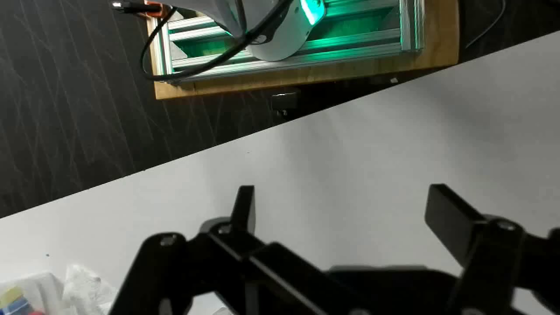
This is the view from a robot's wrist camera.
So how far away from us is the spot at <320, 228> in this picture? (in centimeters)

56.1 centimeters

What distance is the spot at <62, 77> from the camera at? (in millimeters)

2045 millimeters

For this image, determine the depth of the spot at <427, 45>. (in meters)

0.582 meters

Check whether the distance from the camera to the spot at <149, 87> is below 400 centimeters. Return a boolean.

true

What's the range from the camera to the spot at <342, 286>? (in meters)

0.079 meters

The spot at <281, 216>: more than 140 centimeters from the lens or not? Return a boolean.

false

